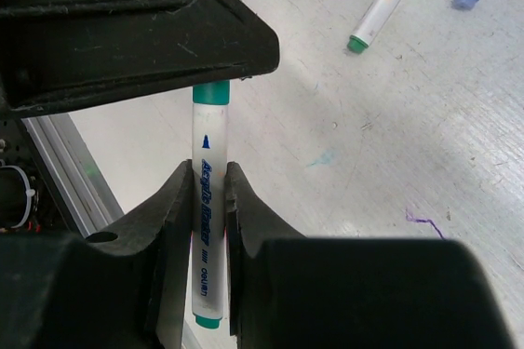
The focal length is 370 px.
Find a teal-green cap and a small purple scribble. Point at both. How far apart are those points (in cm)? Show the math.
Teal-green cap: pixel (214, 93), depth ~ 12.3 cm
Small purple scribble: pixel (410, 218), depth ~ 21.0 cm
Offset in the image plane ~ 12.8 cm
Depth offset = 21.0 - 12.3 = 8.7 cm
Straight-line distance = sqrt(offset in the image plane**2 + depth offset**2) = sqrt(12.8**2 + 8.7**2) = 15.5 cm
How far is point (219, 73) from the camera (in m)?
0.108
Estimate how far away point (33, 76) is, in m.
0.089
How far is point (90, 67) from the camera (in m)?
0.095
